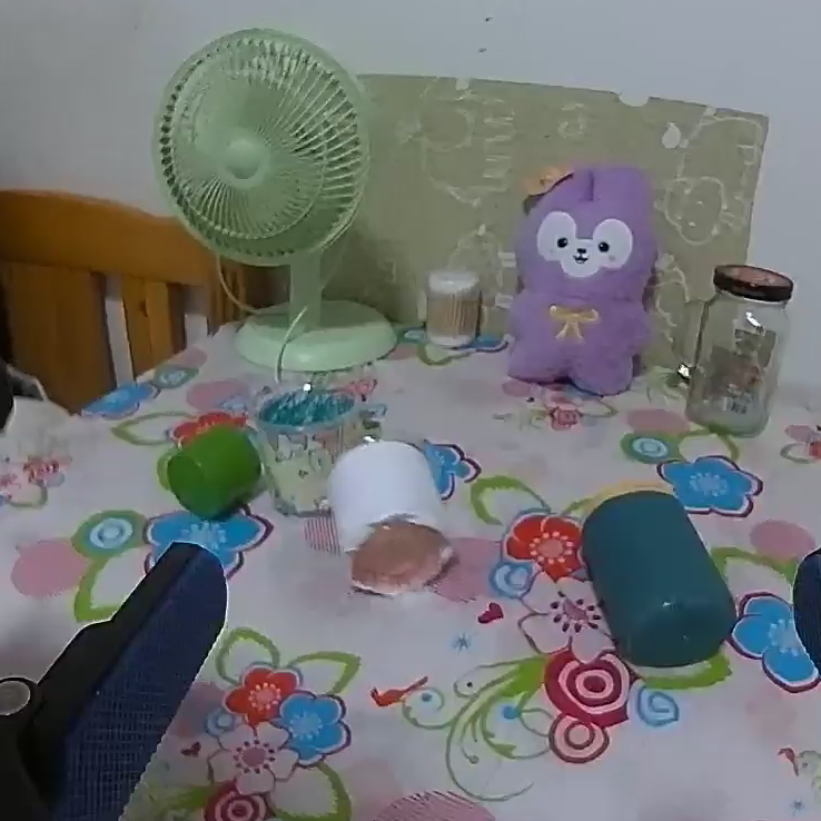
- If I put my fingers on the right side of the teal cylinder seen at (664, 597), from the camera's view, are they between the teal cylinder seen at (664, 597) and the green fan?
- No
- Suppose a radar at the camera lens pinged once. Would the echo off the purple plush arrive after the echo off the teal cylinder seen at (664, 597)?
- Yes
- If a robot mixed up left and right and fetched what it thought was the right one of the purple plush and the green fan in this image, which would it bring, the purple plush or the green fan?
- The green fan
- Does the teal cylinder seen at (664, 597) miss out on being the more distant of it and the green fan from the lens?
- Yes
